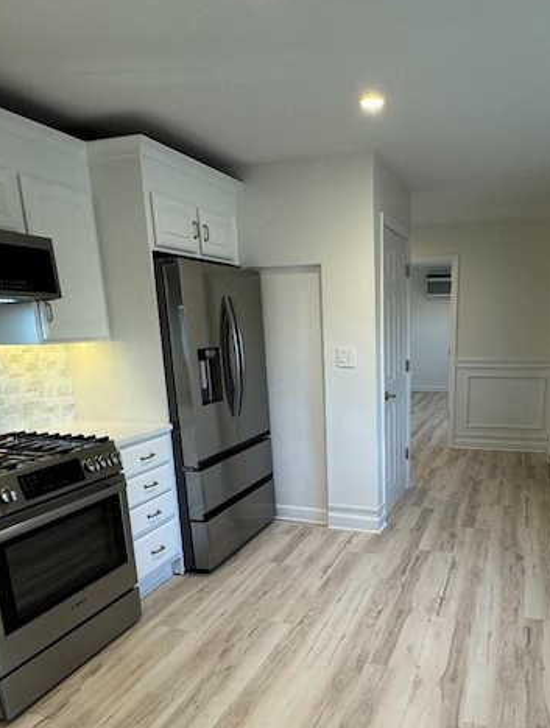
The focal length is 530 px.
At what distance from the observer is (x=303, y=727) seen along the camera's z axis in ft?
6.02

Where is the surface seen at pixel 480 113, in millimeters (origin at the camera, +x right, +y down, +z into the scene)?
(1067, -1242, 2823)

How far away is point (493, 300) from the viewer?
19.2 ft

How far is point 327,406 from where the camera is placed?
3.75 m

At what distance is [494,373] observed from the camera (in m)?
5.87

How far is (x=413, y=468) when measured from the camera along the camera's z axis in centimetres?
528

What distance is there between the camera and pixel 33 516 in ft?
7.26

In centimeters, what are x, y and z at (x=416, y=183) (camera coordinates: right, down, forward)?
(114, -136, 432)

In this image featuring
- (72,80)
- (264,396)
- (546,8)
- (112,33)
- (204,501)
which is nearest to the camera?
(546,8)

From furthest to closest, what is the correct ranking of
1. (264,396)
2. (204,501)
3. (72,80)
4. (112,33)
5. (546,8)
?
(264,396) > (204,501) > (72,80) > (112,33) > (546,8)

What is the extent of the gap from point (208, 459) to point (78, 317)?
1.01 meters

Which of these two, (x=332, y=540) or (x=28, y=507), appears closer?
(x=28, y=507)

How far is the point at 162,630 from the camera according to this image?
2607 mm

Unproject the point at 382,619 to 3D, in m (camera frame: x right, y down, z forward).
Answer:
(0.55, 1.32, 2.51)

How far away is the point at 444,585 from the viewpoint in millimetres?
2792

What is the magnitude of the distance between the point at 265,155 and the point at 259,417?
5.45ft

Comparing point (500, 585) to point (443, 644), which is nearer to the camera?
point (443, 644)

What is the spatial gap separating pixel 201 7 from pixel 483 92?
52.2 inches

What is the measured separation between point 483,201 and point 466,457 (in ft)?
8.47

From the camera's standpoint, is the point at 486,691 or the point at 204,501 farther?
the point at 204,501

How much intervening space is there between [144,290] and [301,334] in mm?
1158

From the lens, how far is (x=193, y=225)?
3.44m

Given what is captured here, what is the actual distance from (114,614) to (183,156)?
8.04ft
